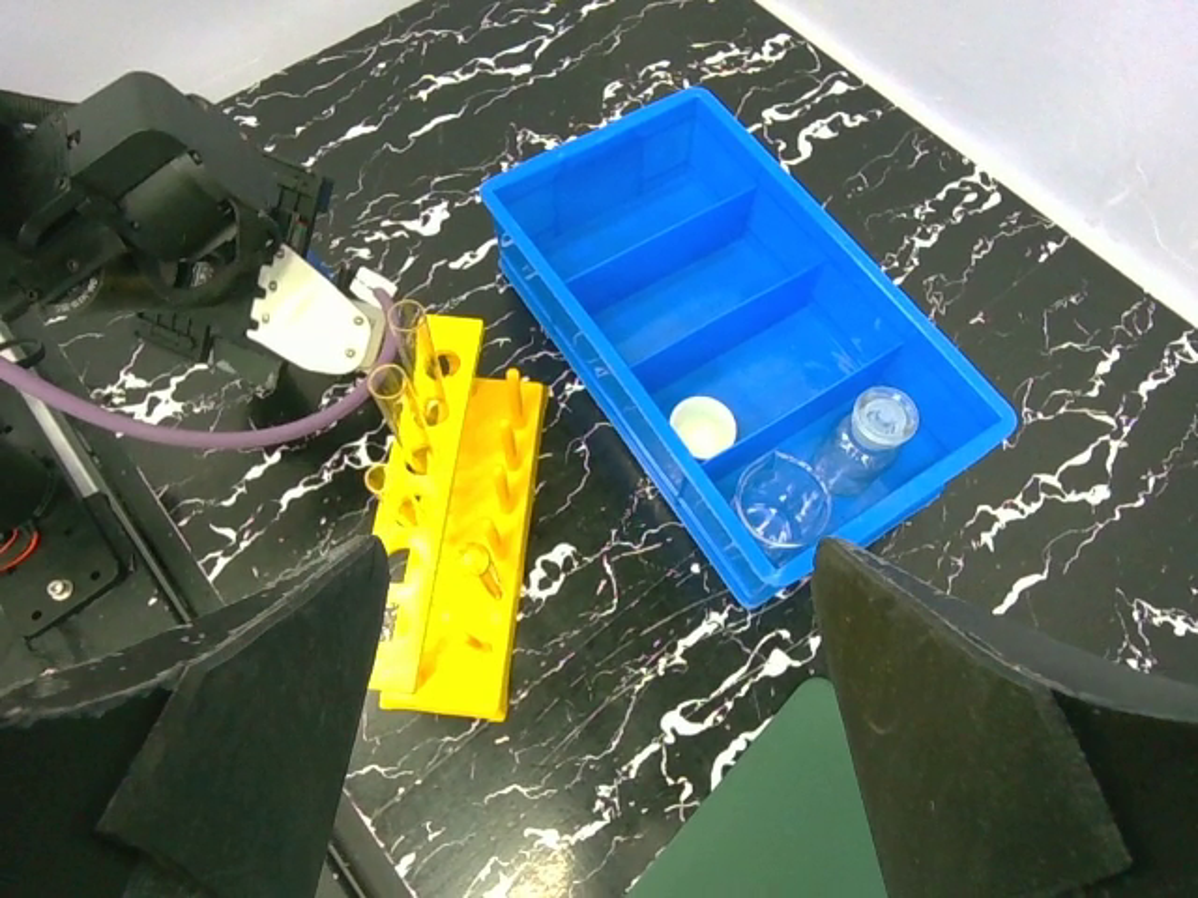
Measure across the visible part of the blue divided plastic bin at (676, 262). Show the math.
Physical size ≈ 20.6 cm
Edge pixels: (607, 414), (850, 240)
Size in the image = sqrt((850 - 607)^2 + (414 - 240)^2) = 299 px
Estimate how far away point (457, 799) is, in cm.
43.8
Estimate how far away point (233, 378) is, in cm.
54.9
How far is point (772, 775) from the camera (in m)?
0.445
